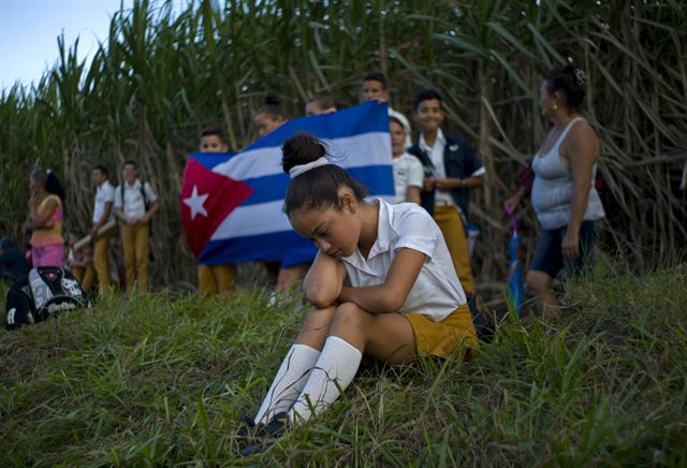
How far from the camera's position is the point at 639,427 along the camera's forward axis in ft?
6.36

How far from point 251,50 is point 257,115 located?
943 mm

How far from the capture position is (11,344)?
4.01m

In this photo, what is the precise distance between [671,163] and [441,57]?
67.8 inches

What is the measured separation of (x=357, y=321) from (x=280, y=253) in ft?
9.87

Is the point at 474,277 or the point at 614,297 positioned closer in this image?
the point at 614,297

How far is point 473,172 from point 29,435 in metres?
2.99

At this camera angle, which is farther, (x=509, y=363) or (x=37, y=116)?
(x=37, y=116)

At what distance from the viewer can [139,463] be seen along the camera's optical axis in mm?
2365

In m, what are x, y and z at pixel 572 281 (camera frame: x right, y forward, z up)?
(0.89, 3.32, -0.19)

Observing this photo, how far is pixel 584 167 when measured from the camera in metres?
3.76

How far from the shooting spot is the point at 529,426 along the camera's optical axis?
213 cm

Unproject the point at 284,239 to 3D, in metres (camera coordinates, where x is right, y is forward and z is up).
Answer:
(-0.38, 5.54, -0.04)

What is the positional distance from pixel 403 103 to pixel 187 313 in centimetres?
257

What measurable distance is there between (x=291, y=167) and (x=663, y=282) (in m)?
1.45

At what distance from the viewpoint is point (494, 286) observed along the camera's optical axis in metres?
5.29

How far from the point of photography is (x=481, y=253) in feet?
18.5

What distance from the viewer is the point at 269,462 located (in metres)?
2.22

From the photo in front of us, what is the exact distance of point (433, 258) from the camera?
111 inches

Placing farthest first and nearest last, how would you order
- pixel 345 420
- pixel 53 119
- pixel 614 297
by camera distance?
1. pixel 53 119
2. pixel 614 297
3. pixel 345 420

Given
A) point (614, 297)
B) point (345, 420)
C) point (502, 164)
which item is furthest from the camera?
point (502, 164)

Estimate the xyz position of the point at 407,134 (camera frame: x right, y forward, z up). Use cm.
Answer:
(40, 530, 62)
